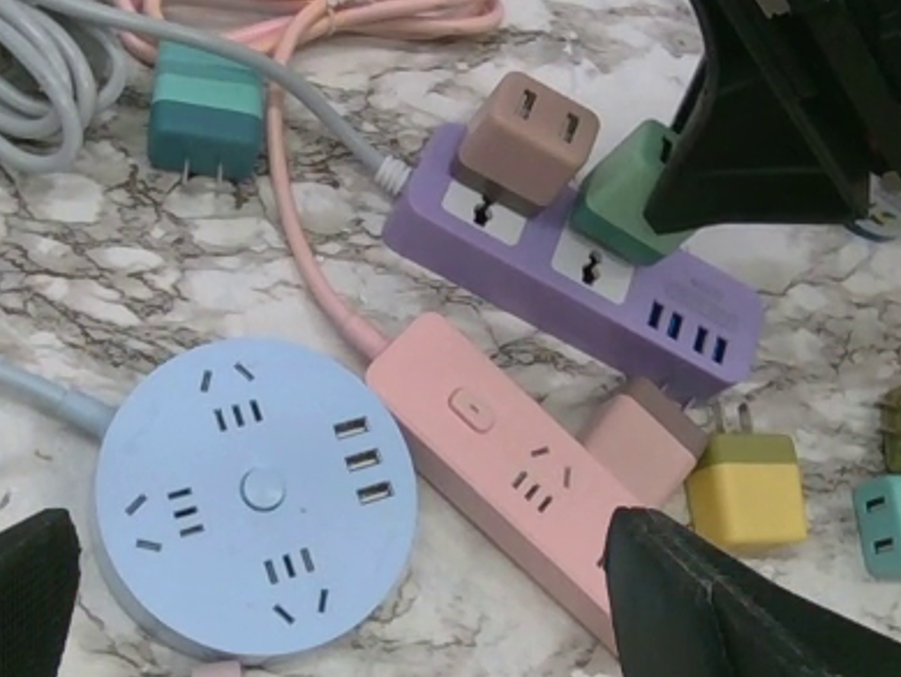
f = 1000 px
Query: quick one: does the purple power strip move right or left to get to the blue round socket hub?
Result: left
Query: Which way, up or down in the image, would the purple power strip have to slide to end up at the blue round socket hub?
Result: down
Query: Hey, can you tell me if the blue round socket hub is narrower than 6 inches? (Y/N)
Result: Y
